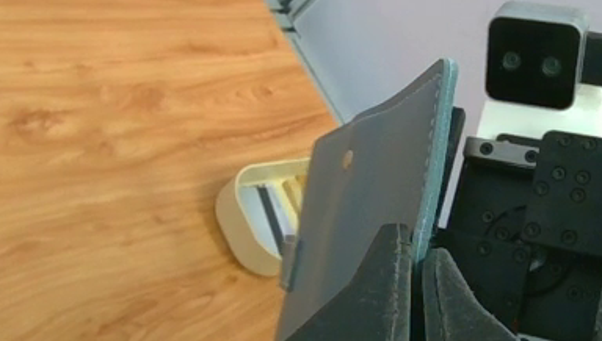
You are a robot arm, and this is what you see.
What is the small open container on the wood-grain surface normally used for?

Holding small items

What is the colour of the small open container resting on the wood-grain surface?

Cream

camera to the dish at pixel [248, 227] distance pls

62.7 cm.

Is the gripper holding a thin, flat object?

Yes, the gripper is holding a thin, flat object.

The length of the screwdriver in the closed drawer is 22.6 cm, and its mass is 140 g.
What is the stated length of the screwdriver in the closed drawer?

22.6 cm

